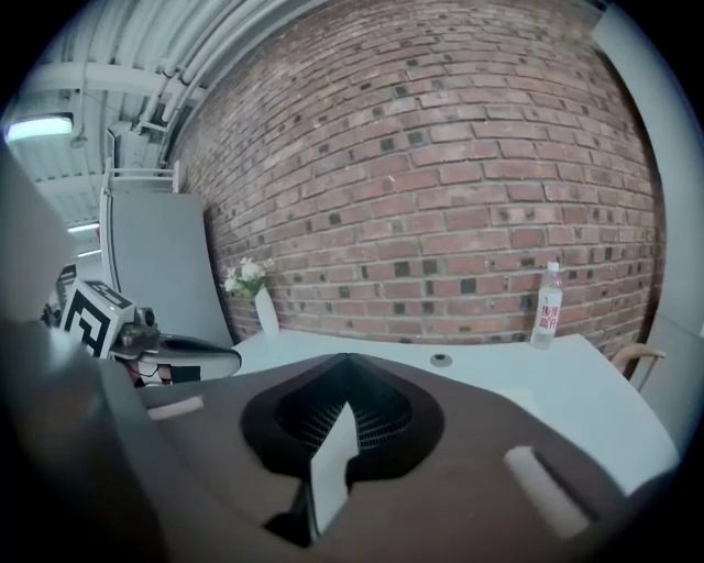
1. If you measured straight from the surface at (327, 263) to the surface at (284, 316) with a ruler, what would you get?
(A) 645 millimeters
(B) 179 millimeters
(C) 340 millimeters
(D) 94 millimeters
C
2. Which is more close to camera, the surface at (474, 245) or the surface at (284, 316)?
(A) the surface at (284, 316)
(B) the surface at (474, 245)
B
3. how much farther is the surface at (292, 319) compared to the surface at (362, 326)
(A) 129 millimeters
(B) 188 millimeters
A
4. From where the camera stands, is the surface at (293, 272) or the surface at (343, 217) closer?
(A) the surface at (343, 217)
(B) the surface at (293, 272)
A
